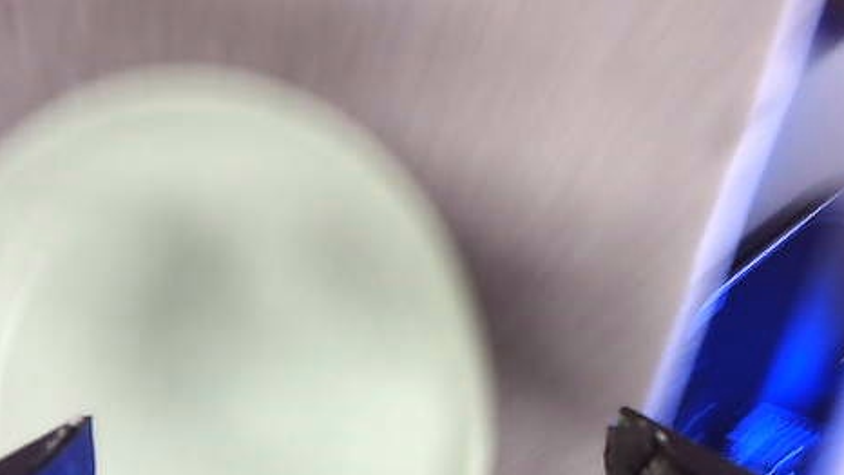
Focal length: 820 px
Need depth of the green plate @ (196, 383) from the camera. Answer in a sentence. Its depth is about 272 millimetres.
In this wrist-cam shot, is the green plate @ (196, 383) on the left or the right side of the fingers? Tell me briefly. Left!
